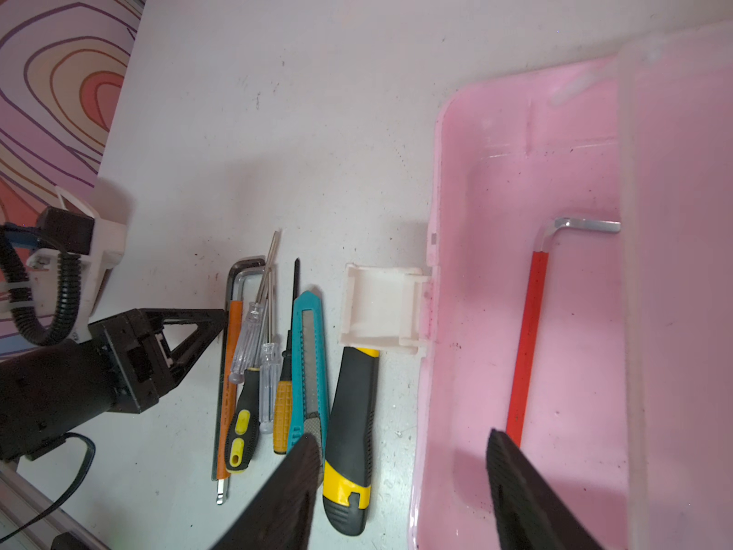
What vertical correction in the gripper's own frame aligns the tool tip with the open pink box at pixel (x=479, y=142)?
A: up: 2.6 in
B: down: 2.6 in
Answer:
A
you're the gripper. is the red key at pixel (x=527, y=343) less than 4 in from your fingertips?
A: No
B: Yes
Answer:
A
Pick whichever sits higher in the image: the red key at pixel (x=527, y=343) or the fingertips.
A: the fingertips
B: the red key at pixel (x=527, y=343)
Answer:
B
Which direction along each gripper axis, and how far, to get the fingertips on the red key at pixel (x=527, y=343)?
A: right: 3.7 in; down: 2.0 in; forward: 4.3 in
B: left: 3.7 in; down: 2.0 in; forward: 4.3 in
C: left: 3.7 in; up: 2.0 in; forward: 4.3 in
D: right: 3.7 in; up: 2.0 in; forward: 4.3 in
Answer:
A
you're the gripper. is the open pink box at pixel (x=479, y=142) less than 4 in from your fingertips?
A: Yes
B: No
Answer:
B
